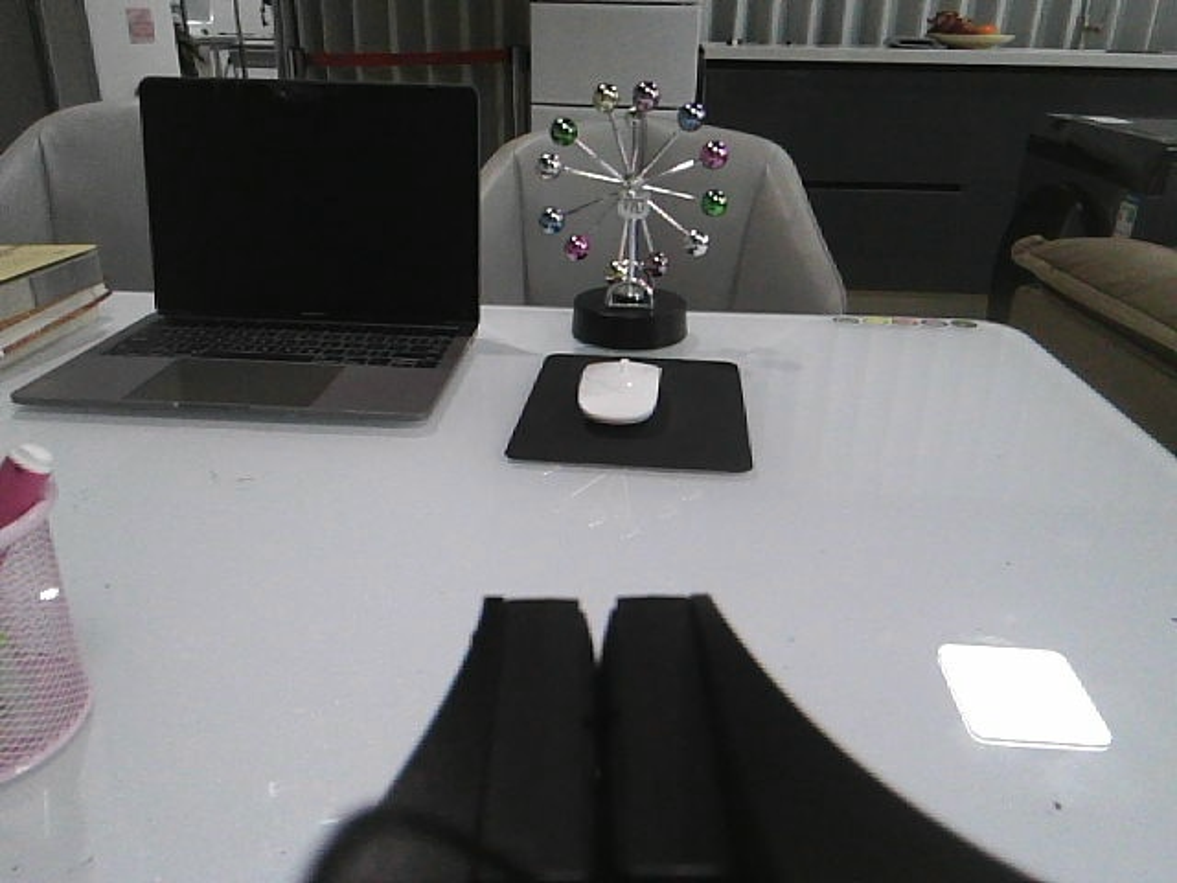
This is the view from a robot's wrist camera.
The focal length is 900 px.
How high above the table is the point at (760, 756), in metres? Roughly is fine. Approx. 0.20 m
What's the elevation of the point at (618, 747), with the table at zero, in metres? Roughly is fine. Approx. 0.20 m
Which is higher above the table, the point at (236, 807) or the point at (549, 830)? The point at (549, 830)
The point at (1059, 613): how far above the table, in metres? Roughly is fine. Approx. 0.00 m
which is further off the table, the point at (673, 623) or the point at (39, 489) The point at (673, 623)
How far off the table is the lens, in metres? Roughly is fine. Approx. 0.26 m
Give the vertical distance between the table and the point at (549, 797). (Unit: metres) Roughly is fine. Approx. 0.20 m
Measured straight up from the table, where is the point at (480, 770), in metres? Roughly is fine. Approx. 0.20 m
